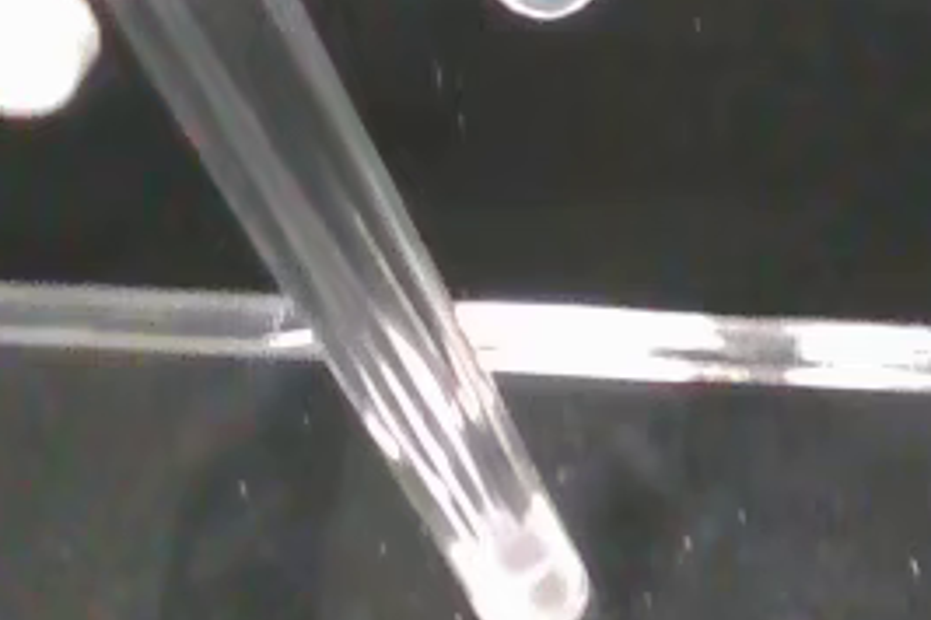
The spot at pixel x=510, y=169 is 0.000 m above the tabletop.
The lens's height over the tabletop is 0.265 m.
